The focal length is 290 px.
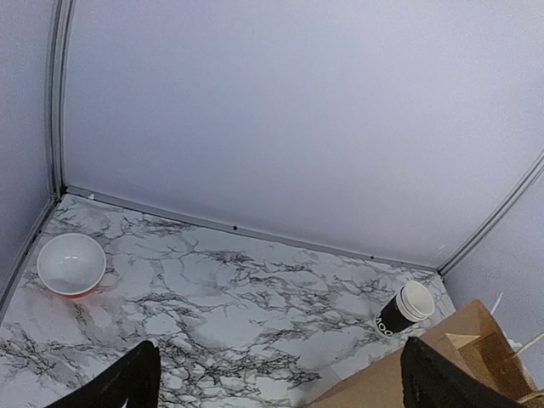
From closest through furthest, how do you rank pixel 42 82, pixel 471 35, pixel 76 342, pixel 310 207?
pixel 76 342 → pixel 42 82 → pixel 471 35 → pixel 310 207

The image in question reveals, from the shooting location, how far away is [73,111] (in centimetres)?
44.1

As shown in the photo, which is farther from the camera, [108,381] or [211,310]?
[211,310]

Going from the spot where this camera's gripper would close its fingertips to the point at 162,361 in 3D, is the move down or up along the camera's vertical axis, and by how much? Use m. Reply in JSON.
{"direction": "down", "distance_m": 0.178}

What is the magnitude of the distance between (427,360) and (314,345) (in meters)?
0.479

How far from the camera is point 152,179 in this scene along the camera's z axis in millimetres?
566

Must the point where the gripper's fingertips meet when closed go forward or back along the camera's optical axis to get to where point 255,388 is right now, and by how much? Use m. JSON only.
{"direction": "forward", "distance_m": 0.304}

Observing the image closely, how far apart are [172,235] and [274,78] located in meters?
0.363

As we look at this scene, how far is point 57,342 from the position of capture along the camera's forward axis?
0.310 metres

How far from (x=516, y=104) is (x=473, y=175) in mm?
227

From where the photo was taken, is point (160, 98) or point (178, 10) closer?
point (178, 10)

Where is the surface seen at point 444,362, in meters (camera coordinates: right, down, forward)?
(0.051, 0.047, 0.069)

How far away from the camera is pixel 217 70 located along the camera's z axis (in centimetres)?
44.1

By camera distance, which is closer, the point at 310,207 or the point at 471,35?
the point at 471,35

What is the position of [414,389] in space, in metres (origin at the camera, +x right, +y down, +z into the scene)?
(0.048, 0.063, 0.079)

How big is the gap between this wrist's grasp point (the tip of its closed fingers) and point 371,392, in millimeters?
254

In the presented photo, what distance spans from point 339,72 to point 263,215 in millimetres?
355

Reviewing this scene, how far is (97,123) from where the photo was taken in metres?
0.466

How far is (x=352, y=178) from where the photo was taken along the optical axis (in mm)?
620

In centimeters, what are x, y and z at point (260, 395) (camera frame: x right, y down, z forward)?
(-2.6, 29.5, 39.0)

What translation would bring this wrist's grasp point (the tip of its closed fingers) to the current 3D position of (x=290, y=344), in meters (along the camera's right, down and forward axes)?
(0.023, 0.192, 0.391)

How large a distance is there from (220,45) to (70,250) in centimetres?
42.3

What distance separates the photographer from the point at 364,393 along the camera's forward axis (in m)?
0.275

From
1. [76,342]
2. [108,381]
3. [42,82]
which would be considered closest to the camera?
[108,381]

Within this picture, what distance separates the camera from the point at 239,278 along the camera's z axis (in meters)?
0.554

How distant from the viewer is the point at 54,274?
36.3 cm

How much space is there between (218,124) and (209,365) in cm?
41.6
